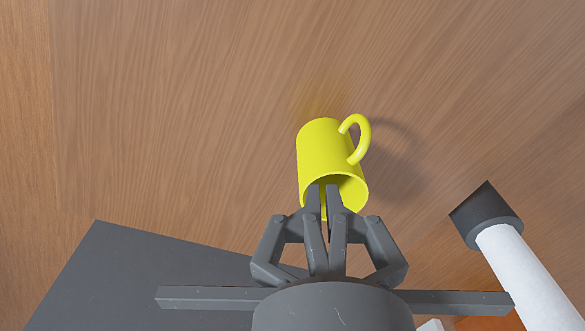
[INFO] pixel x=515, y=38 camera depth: 30.8 centimetres
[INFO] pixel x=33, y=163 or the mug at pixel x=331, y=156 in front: the mug at pixel x=331, y=156
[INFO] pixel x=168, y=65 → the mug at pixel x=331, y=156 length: 20.0 centimetres
